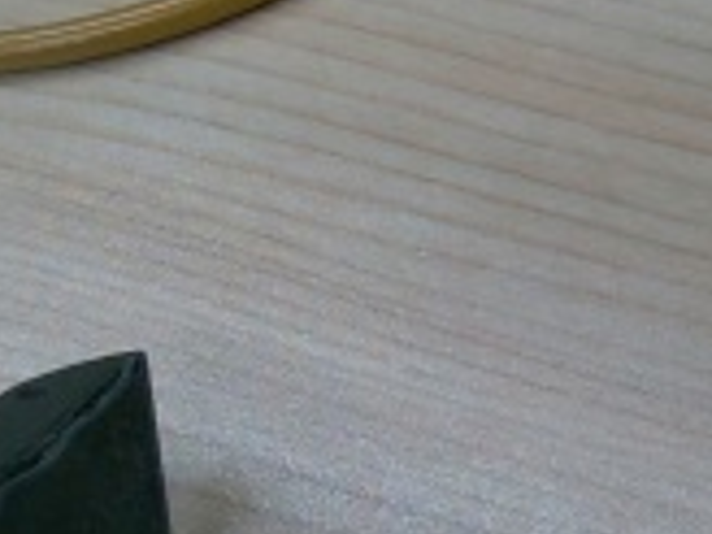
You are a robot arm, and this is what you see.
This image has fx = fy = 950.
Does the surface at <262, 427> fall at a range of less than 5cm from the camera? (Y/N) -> N
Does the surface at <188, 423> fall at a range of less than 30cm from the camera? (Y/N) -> Y
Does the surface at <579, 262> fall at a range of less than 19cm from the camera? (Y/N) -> Y
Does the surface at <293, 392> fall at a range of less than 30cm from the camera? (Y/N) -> Y
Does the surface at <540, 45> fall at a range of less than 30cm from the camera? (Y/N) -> Y
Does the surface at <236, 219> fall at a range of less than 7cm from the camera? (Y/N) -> N
